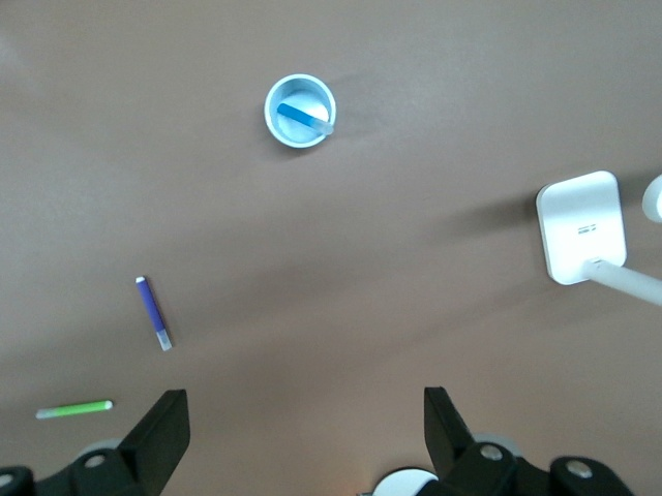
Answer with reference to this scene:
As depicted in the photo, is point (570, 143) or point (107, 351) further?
point (107, 351)

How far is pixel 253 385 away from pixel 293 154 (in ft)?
1.331

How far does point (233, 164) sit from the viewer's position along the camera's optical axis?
61.8cm

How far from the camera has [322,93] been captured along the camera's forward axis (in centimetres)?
53.5

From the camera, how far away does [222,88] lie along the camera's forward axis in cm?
59.2

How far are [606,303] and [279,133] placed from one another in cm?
60.7

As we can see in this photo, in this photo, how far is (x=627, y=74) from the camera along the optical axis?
590 millimetres

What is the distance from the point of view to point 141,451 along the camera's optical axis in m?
0.114

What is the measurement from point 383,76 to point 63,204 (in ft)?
1.757

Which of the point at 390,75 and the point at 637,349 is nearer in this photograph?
the point at 390,75

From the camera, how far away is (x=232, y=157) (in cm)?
61.5

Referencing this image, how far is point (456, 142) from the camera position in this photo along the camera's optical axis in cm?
61.2

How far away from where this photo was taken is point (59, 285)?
661 mm

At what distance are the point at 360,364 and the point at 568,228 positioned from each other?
40.5cm

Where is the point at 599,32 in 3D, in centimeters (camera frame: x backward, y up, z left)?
(-57.7, 31.6, -38.7)

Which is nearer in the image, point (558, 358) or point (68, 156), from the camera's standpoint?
point (68, 156)

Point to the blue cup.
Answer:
(278, 117)

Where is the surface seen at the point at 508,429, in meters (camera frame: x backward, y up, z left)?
(-0.730, -0.331, -0.322)
